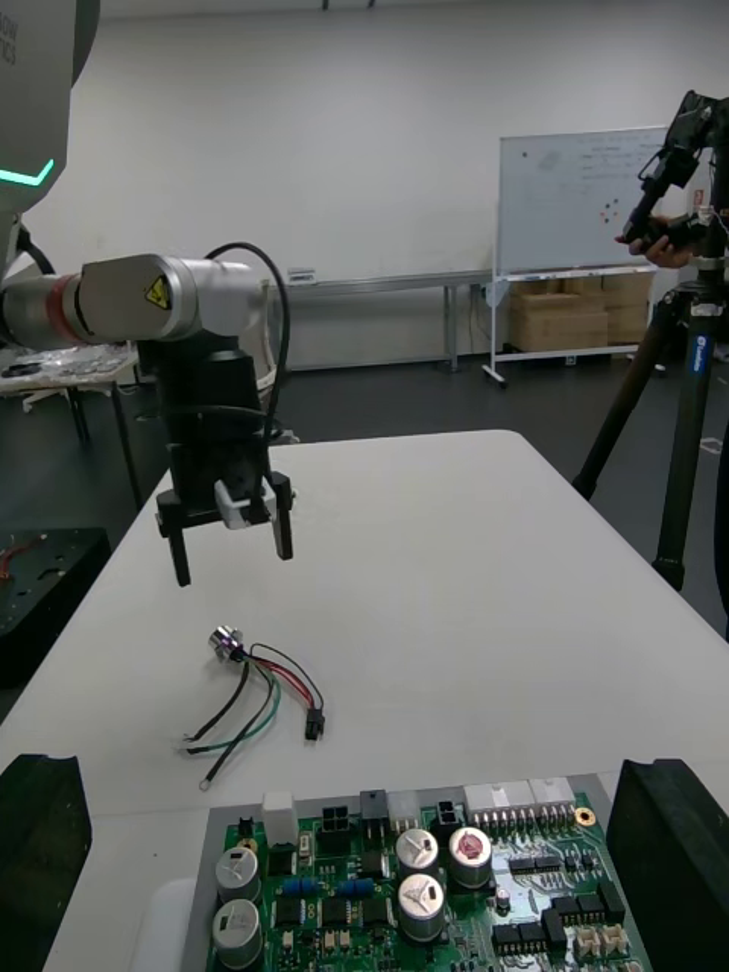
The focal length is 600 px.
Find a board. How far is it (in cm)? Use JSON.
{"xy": [547, 201], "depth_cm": 429.0}
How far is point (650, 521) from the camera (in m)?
2.50
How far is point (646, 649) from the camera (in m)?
0.59
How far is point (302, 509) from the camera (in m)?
0.97
